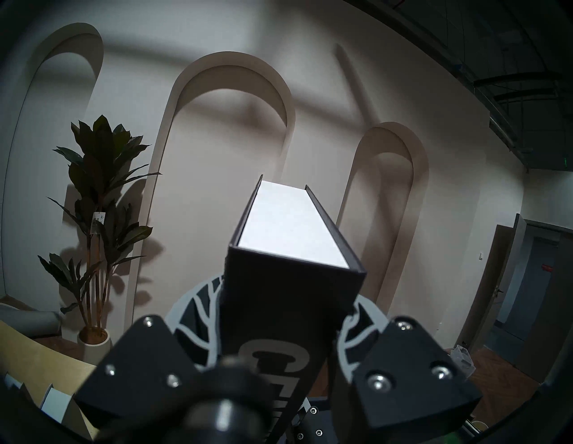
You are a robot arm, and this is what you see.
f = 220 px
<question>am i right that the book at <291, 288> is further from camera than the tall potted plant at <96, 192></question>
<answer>Nope.</answer>
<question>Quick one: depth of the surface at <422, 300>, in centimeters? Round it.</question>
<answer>197cm.</answer>
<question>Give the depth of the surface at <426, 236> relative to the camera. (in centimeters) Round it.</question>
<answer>185cm.</answer>
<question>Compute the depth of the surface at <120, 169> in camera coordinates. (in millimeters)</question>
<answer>1139mm.</answer>
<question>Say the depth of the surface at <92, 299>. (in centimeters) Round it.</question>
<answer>119cm.</answer>
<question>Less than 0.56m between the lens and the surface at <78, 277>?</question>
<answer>Nope.</answer>
